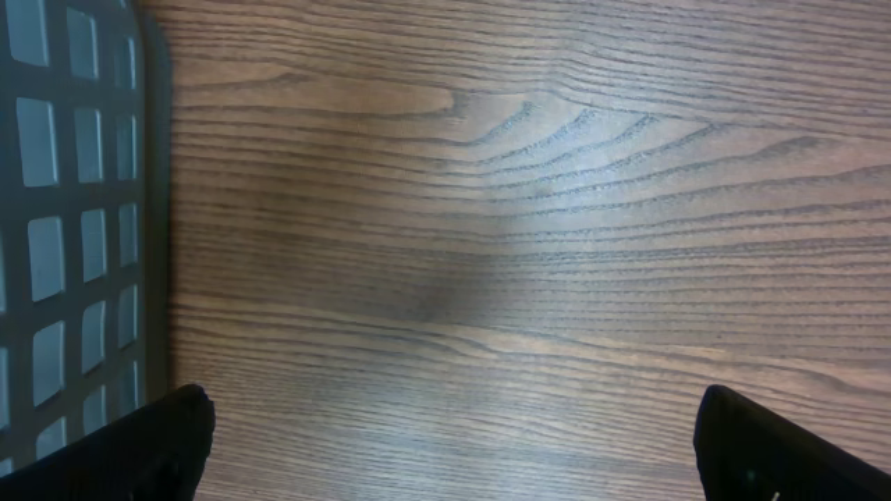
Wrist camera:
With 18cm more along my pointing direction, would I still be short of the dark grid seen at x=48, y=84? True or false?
false

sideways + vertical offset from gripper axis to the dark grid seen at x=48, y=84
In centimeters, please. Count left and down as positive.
(12.3, -5.8)

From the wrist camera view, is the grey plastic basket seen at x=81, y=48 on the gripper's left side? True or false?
true

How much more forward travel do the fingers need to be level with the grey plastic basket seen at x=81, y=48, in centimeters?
9.7

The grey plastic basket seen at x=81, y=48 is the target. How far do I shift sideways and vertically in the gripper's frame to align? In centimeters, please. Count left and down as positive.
(12.5, -6.7)

